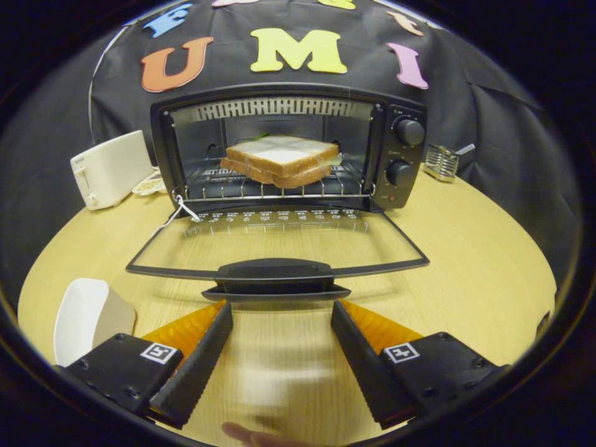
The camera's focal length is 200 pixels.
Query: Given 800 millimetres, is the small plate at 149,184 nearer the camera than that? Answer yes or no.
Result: Yes.
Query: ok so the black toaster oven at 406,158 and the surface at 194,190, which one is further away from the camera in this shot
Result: The surface at 194,190.
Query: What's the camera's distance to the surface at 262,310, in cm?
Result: 15.5 centimetres.
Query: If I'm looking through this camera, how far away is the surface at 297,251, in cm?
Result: 22.4 centimetres.
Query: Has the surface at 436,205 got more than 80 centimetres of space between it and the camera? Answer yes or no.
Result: No.
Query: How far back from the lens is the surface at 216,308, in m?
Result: 0.125 metres.
